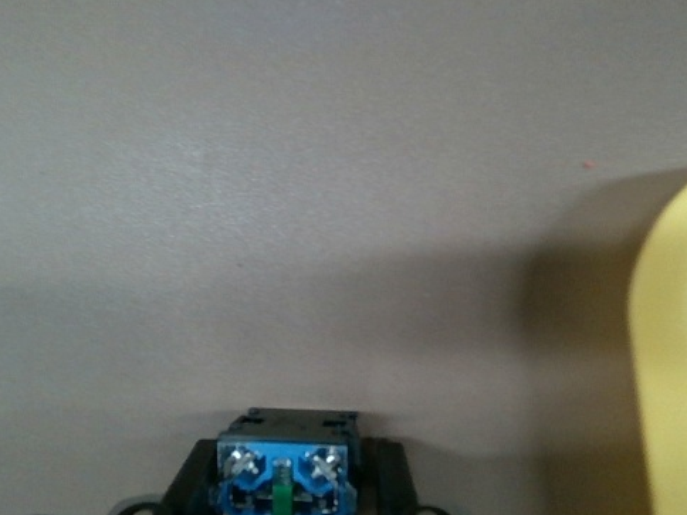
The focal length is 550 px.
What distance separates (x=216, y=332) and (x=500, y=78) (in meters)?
0.108

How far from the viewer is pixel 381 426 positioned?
15.7 cm

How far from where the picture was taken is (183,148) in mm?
162

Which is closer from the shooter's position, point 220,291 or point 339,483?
point 339,483

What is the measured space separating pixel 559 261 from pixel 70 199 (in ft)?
0.475

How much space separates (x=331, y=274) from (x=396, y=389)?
0.124 ft

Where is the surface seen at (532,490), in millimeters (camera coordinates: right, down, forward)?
(53, 65, 151)

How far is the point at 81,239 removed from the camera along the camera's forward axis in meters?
0.167

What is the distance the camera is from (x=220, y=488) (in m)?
0.131

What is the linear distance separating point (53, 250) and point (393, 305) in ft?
0.348

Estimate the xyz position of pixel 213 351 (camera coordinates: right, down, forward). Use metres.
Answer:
(-0.039, 0.028, 0.163)

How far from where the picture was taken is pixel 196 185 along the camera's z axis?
0.162m

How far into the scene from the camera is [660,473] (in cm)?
11.9

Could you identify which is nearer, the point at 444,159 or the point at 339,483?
the point at 339,483

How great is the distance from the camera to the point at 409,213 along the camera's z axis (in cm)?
15.5

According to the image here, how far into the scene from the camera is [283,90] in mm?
158

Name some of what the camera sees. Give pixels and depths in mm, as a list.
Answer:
- blue-and-black button (286, 504): 129 mm
